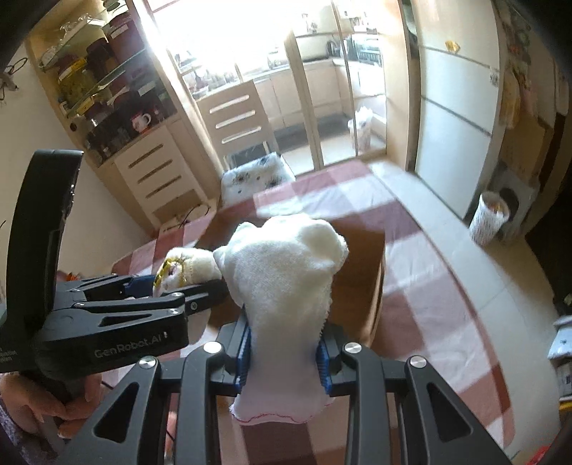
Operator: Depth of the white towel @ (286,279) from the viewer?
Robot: 9.8cm from the camera.
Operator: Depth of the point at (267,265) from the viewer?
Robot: 10.2cm from the camera.
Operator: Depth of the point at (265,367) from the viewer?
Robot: 8.9cm from the camera.
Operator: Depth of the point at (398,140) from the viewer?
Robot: 142.2cm from the camera.
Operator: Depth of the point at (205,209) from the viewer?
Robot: 110.8cm from the camera.
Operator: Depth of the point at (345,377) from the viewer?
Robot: 6.7cm from the camera.
